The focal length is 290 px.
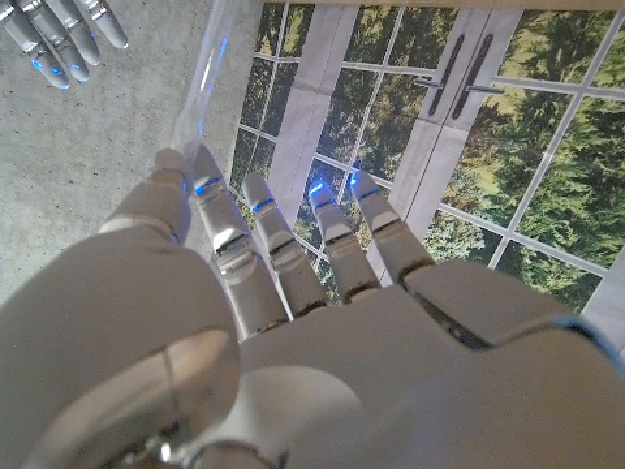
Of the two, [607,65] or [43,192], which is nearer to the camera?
[607,65]

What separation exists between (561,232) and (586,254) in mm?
36

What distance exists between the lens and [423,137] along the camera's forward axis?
537 millimetres

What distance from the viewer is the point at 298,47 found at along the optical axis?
2.525ft

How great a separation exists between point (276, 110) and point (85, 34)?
1.992ft

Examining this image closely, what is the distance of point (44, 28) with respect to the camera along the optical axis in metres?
0.23

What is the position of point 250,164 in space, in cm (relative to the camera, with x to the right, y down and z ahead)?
(-19.0, -19.5, 89.5)

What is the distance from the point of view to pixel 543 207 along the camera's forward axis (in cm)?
41.9

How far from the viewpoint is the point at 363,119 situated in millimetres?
626

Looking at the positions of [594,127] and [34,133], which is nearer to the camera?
[594,127]

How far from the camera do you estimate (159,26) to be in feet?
2.37

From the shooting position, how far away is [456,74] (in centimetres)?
50.4

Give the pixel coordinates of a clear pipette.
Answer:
(201, 80)

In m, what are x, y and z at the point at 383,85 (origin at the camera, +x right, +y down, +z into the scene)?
(0.143, -0.277, 0.599)

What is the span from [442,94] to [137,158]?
2.495 ft

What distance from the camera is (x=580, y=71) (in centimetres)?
40.3

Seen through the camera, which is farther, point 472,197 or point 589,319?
point 472,197

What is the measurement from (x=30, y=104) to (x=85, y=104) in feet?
0.32
